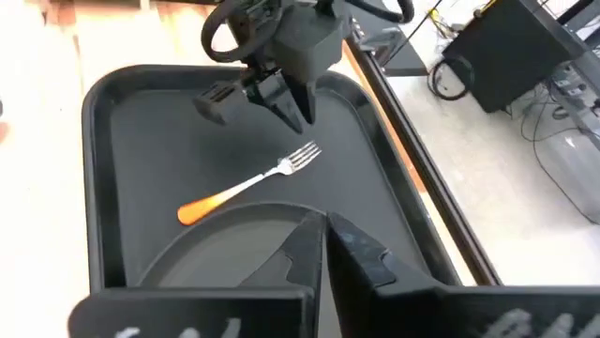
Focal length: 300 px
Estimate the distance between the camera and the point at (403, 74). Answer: I'd say 197.8 centimeters.
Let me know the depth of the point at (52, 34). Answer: The depth is 33.2 centimeters.
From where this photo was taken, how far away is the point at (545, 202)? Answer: The depth is 191.6 centimeters.
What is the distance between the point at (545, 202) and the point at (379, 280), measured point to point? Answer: It comes to 243.4 centimeters.
